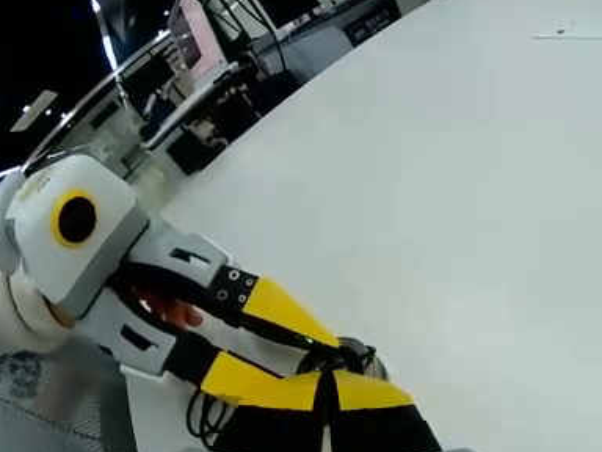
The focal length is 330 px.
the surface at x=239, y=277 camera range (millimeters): 159
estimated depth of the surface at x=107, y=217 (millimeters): 147
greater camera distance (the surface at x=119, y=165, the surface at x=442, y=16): surface at x=119, y=165
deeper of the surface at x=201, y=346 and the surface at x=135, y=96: surface at x=135, y=96
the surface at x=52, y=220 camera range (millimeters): 121
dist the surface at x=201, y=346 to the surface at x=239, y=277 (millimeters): 39
